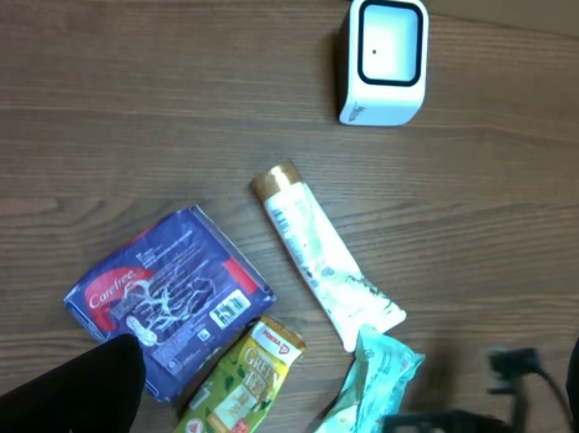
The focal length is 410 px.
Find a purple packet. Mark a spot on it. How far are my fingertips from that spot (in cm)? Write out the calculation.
Where the fingertips would meet: at (345, 358), depth ≈ 9.5 cm
Purple packet: at (177, 290), depth ≈ 34.9 cm
Ahead = object depth - fingertip depth = 34.9 - 9.5 = 25.4 cm
Right of the fingertips ≈ -14.8 cm
Down from the fingertips ≈ 3.1 cm
Straight-line distance = √(ahead² + right² + down²) = √(25.4² + (-14.8)² + 3.1²) = 29.6 cm
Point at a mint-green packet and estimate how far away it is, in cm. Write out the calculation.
Location: (387, 362)
Opposite edges: (345, 383), (398, 407)
Apparent span = √((398 - 345)² + (407 - 383)²) = 58 px
Actual span ≈ 6.2 cm
Distance = focal length × actual span / apparent span = 410 × 6.2 / 58 = 43.8 cm
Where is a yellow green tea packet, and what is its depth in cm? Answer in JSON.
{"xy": [232, 401], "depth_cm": 36.2}
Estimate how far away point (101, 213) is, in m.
0.392
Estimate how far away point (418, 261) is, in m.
0.482
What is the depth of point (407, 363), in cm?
43.2
